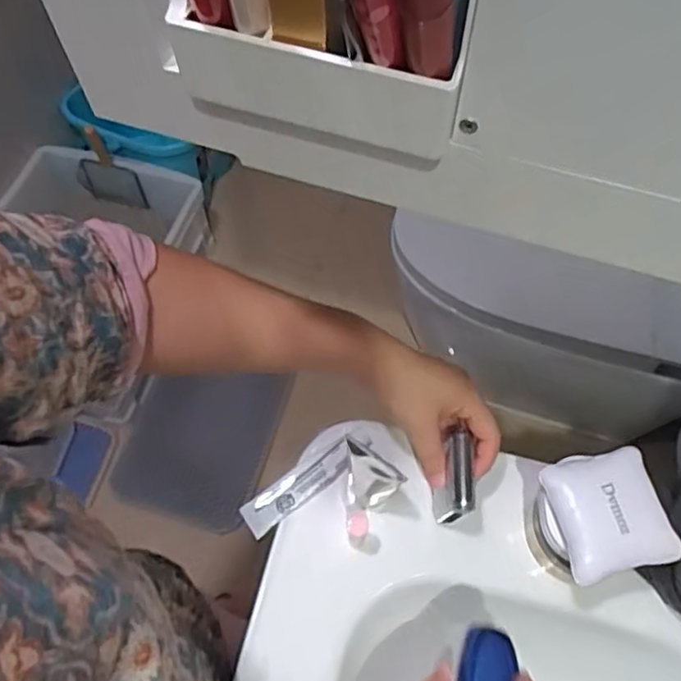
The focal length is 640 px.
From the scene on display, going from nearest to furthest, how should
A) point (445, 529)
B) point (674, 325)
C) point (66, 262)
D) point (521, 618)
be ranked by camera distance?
point (66, 262) < point (445, 529) < point (521, 618) < point (674, 325)

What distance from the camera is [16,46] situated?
1.294 metres

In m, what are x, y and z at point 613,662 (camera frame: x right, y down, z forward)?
(0.239, 0.274, 0.590)

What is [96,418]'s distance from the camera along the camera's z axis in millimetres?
1435

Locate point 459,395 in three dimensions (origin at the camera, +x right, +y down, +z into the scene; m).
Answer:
(0.092, 0.039, 0.496)

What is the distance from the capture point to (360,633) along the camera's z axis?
0.540m

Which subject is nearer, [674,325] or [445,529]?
[445,529]

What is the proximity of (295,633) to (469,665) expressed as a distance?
161mm

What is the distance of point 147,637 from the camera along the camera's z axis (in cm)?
31.4

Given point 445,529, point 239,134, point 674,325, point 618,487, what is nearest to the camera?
point 239,134

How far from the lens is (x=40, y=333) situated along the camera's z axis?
0.308 metres

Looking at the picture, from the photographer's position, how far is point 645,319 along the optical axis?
1.137 meters

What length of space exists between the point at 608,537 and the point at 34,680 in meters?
0.363

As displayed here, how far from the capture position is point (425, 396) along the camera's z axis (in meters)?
0.491

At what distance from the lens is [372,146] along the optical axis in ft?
0.839

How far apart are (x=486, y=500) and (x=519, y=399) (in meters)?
0.815

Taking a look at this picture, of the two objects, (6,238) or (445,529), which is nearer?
(6,238)

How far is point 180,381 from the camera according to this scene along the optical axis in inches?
59.85

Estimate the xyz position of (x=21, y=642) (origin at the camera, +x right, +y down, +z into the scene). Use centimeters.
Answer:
(-11.2, 10.4, 25.0)

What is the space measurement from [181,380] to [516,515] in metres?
1.089

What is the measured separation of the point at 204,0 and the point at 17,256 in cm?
15.6

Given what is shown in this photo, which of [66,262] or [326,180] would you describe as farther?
[66,262]

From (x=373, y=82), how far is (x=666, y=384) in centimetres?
108.1
